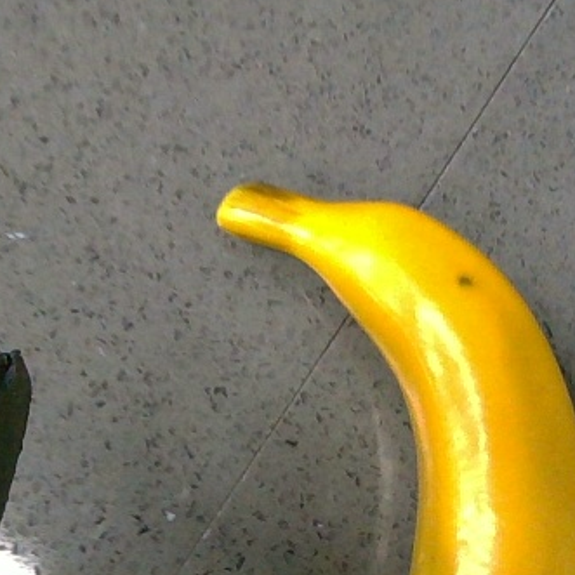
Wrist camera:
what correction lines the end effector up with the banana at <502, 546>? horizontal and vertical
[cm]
Right by 5.0 centimeters and down by 6.7 centimeters
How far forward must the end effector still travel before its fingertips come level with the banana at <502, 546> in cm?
1.6 centimeters
